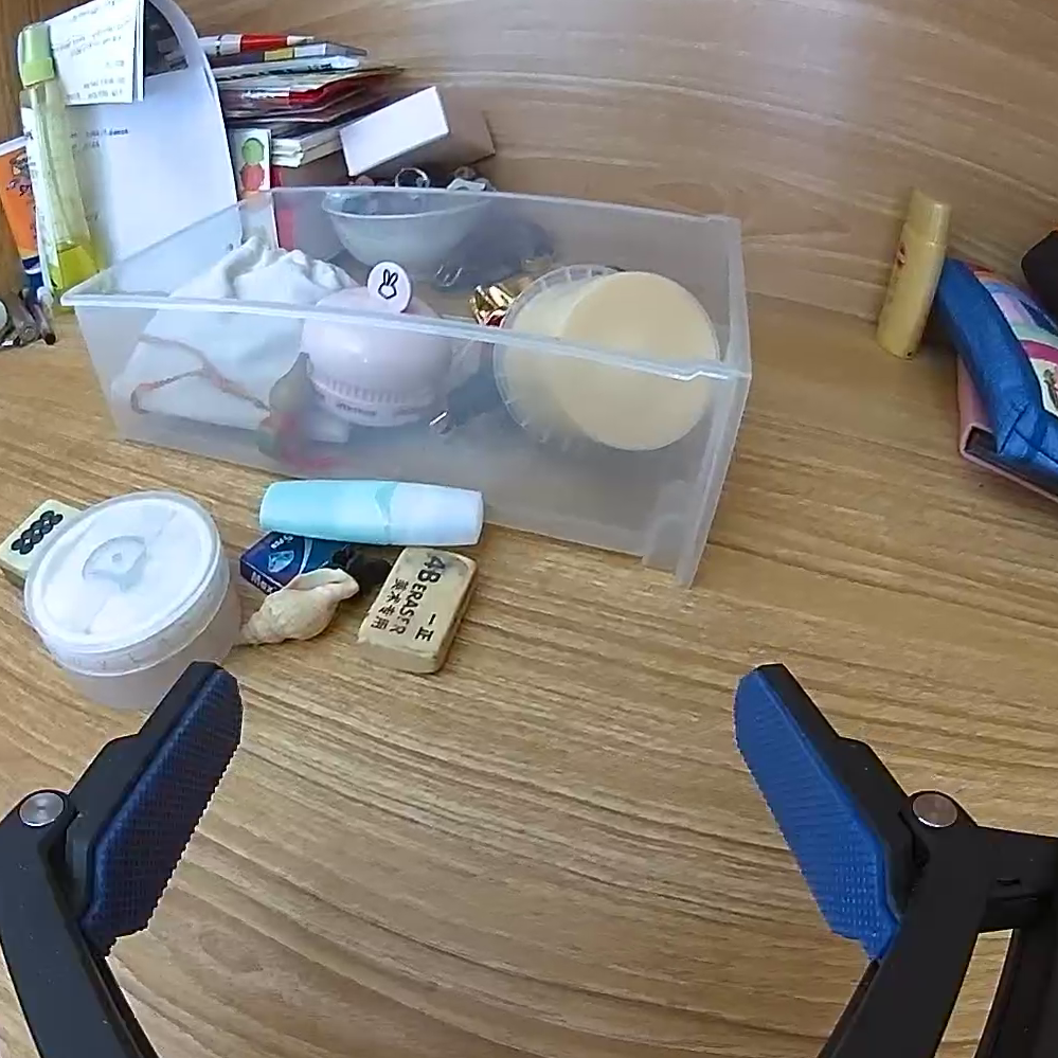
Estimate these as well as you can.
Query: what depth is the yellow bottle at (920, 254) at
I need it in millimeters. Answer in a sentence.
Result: Seen from the camera, the yellow bottle at (920, 254) lies at a depth of 291 millimetres.
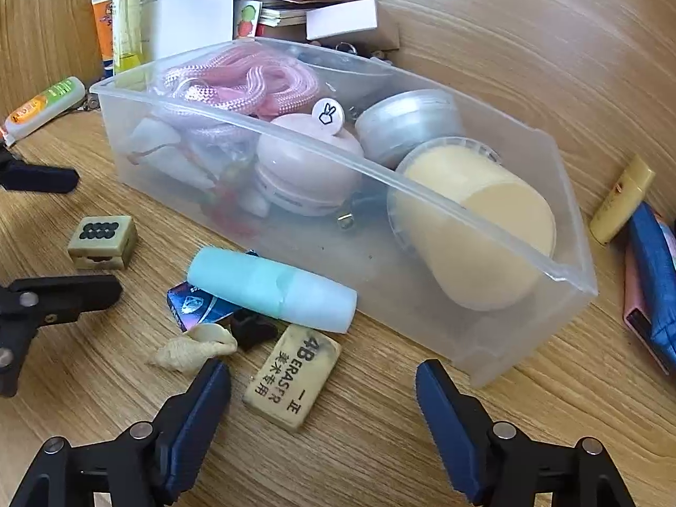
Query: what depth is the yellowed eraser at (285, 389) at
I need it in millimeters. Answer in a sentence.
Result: Seen from the camera, the yellowed eraser at (285, 389) lies at a depth of 113 millimetres.
